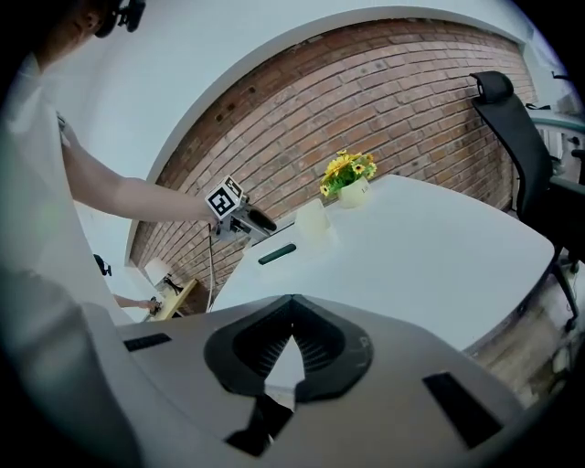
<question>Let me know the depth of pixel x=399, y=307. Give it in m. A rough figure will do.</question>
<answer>0.14 meters</answer>
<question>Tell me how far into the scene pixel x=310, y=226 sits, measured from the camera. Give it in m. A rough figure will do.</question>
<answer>0.32 meters</answer>
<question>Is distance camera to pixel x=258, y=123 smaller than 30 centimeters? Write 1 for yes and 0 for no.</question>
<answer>0</answer>
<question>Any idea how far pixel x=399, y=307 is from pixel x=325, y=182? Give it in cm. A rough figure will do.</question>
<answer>43 centimeters</answer>
